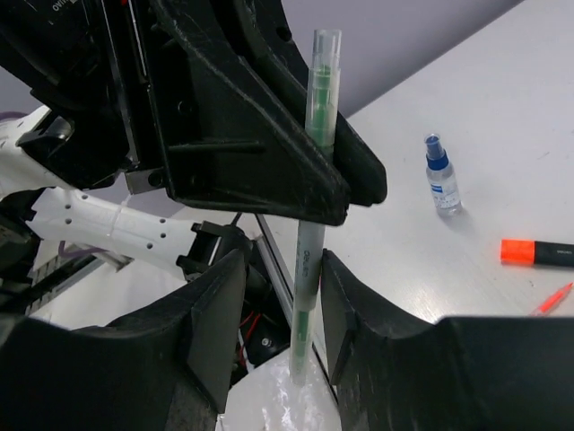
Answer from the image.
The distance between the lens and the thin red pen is 13.8 in.
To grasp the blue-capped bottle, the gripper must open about 1.2 in.
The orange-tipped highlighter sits 14.6 in from the camera.
